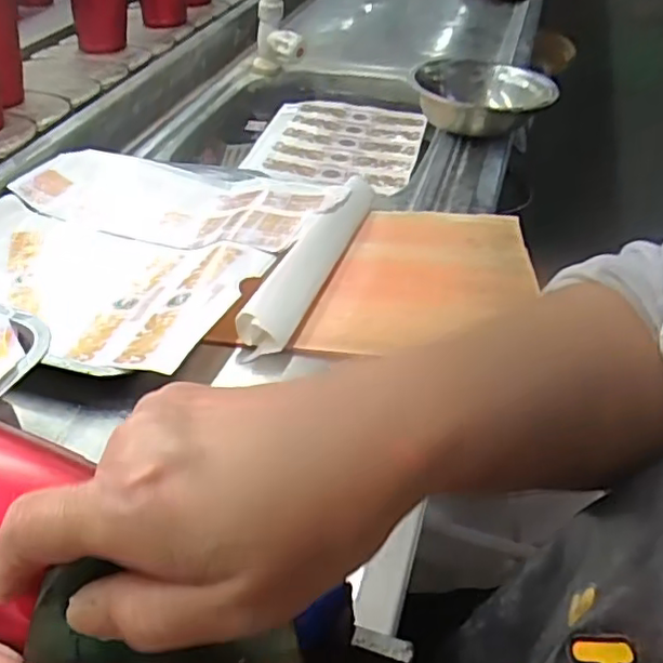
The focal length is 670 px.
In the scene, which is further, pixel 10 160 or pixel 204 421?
pixel 10 160

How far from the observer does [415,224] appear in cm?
66.7

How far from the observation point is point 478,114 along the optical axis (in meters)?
0.816

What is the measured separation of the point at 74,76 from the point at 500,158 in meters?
0.601

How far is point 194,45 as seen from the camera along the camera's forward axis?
1.015 m

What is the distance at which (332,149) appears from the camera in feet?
2.947

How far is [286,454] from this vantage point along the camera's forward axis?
18.0 centimetres

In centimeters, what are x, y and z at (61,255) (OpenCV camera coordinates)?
(-25.8, -7.2, 59.9)

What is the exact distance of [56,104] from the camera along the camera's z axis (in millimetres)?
846

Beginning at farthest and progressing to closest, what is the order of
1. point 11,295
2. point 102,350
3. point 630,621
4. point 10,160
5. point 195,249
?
point 10,160 > point 195,249 > point 11,295 > point 102,350 > point 630,621

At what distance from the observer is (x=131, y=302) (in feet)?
1.767

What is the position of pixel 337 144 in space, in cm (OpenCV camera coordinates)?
(-0.2, -24.4, 91.4)

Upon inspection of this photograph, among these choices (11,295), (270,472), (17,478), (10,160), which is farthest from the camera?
(10,160)

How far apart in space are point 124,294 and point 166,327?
8.9 cm

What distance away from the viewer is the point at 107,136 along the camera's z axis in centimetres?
86.4

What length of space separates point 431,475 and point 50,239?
0.532 metres

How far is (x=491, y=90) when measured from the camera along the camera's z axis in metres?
0.881

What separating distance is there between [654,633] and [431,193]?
575mm

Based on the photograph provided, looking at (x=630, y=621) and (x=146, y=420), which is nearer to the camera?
(x=146, y=420)

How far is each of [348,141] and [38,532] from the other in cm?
82.7

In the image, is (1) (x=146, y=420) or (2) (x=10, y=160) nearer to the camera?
(1) (x=146, y=420)

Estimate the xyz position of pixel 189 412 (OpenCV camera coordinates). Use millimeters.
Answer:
(-44, 25, 195)

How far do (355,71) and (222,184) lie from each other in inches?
18.71
